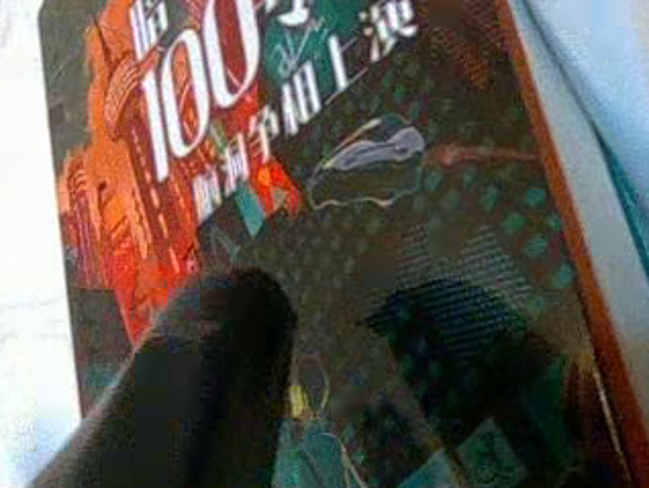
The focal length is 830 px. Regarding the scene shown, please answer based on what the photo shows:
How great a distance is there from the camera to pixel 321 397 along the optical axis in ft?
0.412

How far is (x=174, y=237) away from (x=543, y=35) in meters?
0.089

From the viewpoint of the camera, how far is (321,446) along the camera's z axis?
0.414ft

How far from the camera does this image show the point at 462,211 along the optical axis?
105 millimetres

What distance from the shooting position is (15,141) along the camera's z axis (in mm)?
249

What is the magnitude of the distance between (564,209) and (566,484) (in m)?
0.032

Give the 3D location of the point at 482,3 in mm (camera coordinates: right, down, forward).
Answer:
(21, -31, 105)

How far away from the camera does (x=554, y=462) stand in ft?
0.301

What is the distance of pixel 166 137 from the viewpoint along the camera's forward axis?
172 millimetres

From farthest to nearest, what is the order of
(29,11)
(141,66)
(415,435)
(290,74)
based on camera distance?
(29,11) → (141,66) → (290,74) → (415,435)

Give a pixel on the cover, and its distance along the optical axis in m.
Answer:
(327, 174), 0.128 m

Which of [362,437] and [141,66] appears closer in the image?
[362,437]

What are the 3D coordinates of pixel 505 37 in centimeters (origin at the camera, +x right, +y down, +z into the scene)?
(2.3, -2.6, 10.2)

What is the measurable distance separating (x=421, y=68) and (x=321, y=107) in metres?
0.022

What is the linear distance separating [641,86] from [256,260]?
7.0cm

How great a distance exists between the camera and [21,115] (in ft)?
0.812

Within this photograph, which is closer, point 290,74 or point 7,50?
point 290,74

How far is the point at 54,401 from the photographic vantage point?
0.703 ft
